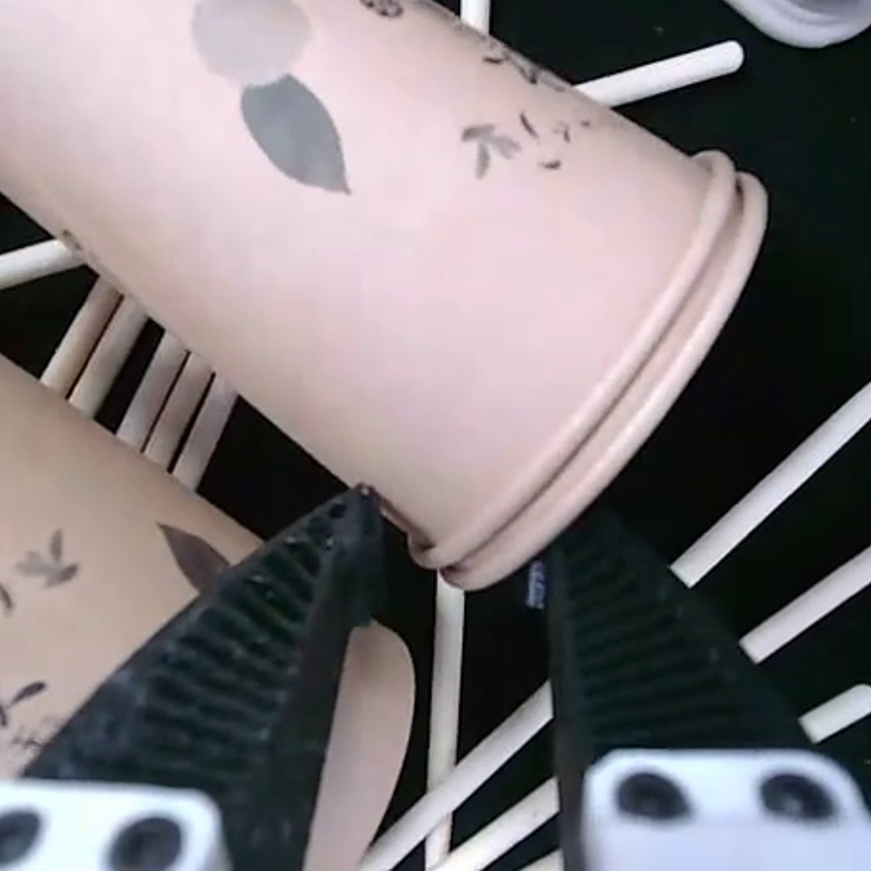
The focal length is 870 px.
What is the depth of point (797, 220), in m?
0.174
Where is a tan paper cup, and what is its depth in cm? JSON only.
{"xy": [426, 251], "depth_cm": 10.9}
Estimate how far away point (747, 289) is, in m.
0.175
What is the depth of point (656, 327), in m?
0.105
